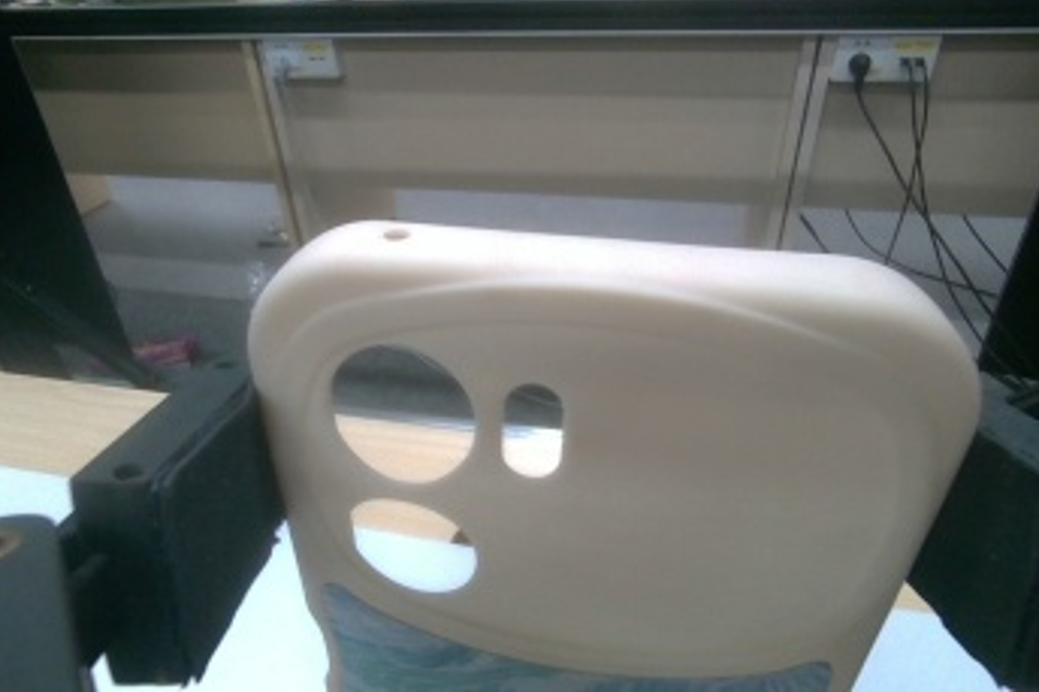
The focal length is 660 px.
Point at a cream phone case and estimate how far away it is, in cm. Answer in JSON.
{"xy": [620, 466], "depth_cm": 7.6}
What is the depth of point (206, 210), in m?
2.389
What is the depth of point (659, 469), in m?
0.075
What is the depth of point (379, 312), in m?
0.073
